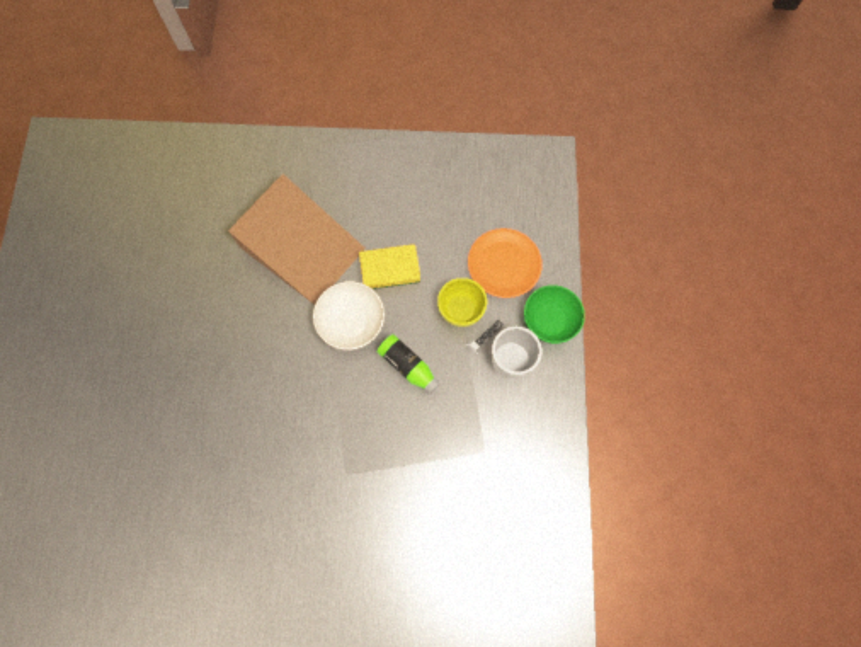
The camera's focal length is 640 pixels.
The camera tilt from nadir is 17 degrees.
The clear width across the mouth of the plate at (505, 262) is 13.6 cm.
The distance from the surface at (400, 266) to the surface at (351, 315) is 13.2 cm.
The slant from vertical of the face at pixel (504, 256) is 90 degrees.
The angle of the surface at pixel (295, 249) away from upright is 69 degrees.
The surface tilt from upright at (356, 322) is 88 degrees.
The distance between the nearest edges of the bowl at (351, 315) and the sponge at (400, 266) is 1.0 cm.
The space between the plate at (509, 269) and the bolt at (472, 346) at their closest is 4.6 cm.
